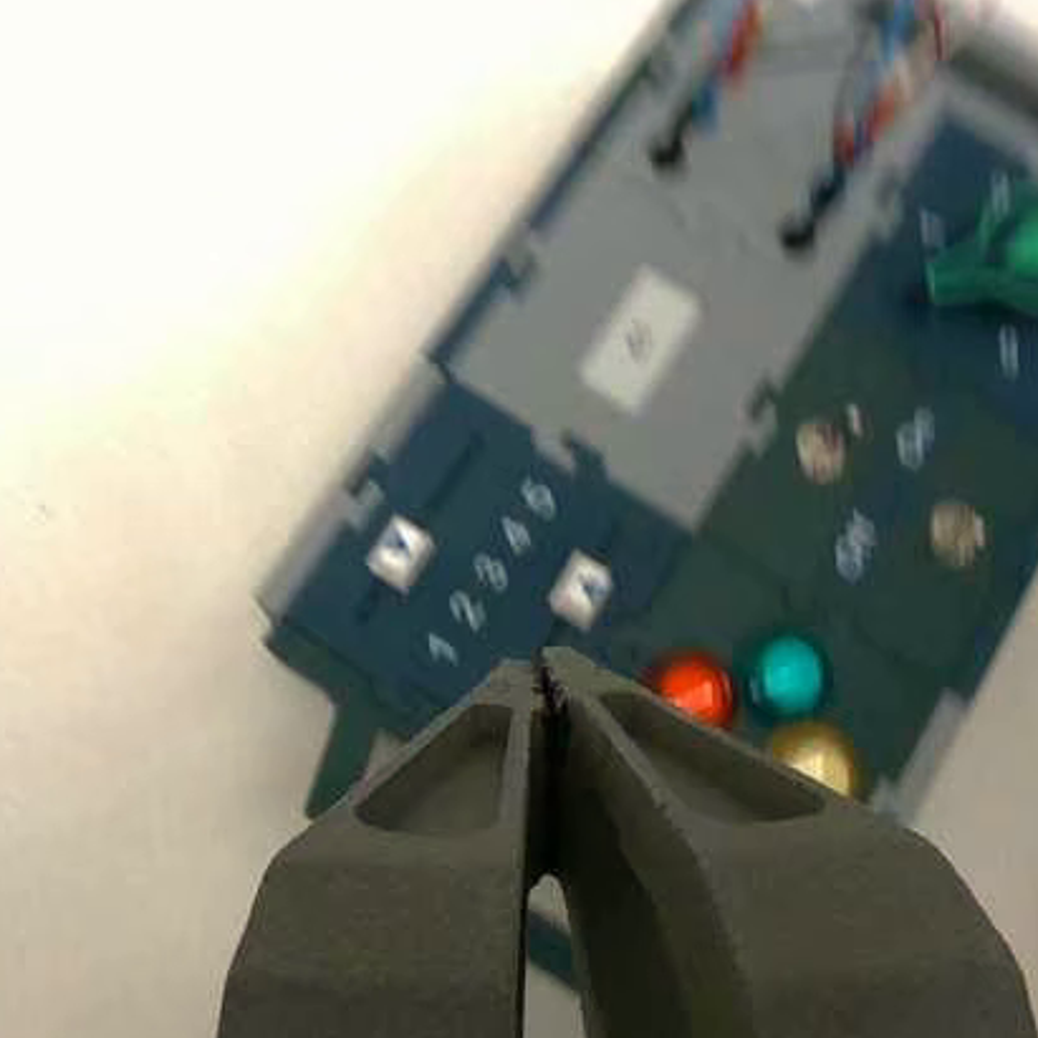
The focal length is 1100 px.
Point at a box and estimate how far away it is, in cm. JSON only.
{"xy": [738, 405], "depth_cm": 38.6}
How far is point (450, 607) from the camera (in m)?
0.360
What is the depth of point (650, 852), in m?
0.089
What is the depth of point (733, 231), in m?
0.402
